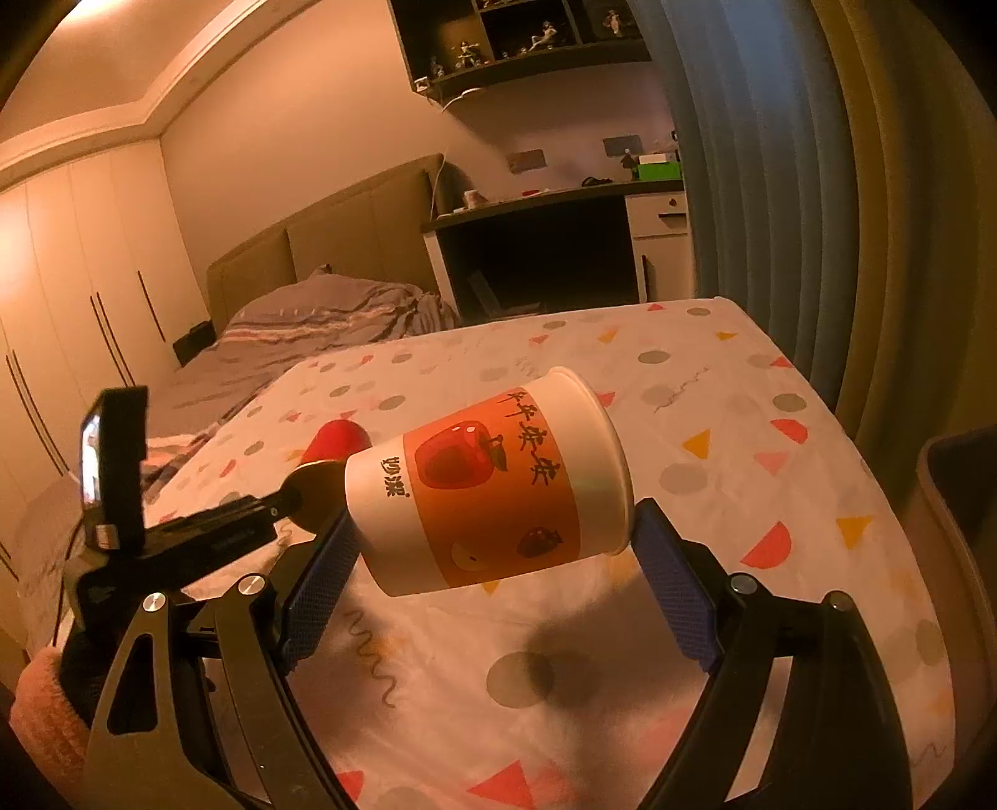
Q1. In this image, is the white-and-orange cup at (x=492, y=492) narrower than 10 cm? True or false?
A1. true

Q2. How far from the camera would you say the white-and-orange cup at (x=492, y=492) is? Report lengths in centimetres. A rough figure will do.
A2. 10 cm

